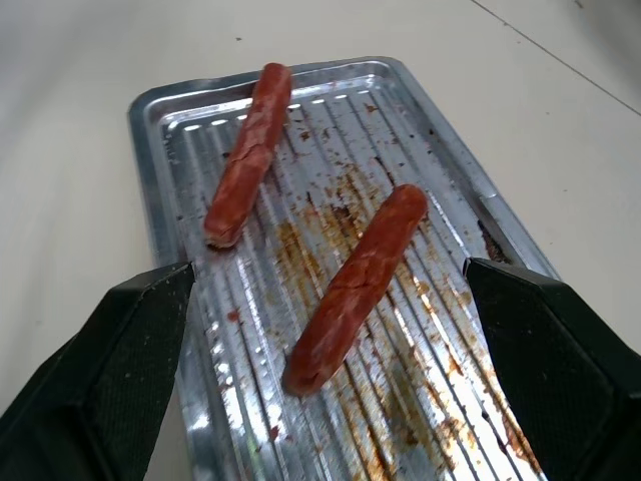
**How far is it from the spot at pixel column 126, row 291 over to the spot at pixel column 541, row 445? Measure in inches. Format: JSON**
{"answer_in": 3.1}

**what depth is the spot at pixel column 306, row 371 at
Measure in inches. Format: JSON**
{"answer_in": 4.8}

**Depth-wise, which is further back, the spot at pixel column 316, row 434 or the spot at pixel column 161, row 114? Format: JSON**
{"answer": "spot at pixel column 161, row 114"}

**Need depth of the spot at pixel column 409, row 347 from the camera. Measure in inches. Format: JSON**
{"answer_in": 5.3}

